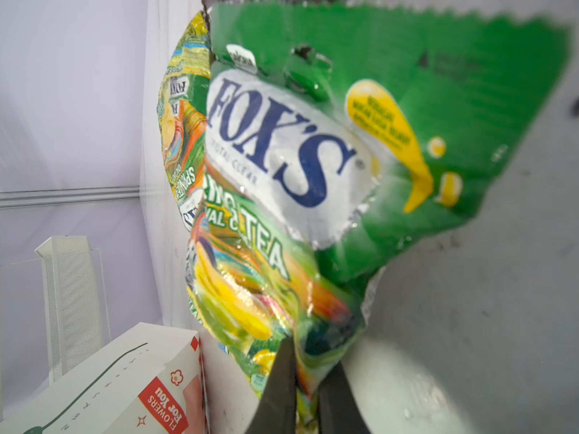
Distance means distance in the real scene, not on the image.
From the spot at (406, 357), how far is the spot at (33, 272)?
roughly 900 mm
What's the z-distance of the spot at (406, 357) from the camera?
roughly 87 mm
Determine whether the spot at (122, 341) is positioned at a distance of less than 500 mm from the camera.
yes
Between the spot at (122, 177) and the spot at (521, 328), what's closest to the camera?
the spot at (521, 328)
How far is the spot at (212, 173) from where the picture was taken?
roughly 95 mm
